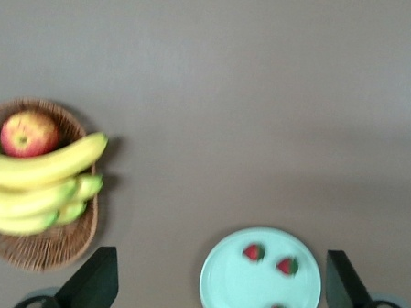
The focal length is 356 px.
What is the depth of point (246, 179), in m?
0.588
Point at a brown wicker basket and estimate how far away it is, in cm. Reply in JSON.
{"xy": [40, 249], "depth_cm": 59.3}
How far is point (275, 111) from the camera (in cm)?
57.4
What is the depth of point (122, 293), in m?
0.617
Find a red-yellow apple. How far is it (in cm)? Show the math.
Position in the image: (29, 132)
Endpoints: (31, 110), (31, 156)
Span in the image = 156 − 110 = 46 px
Real span ≈ 7.0 cm
Distance from the camera = focal length × real span / span in the image = 356 × 7.0 / 46 = 54.2 cm
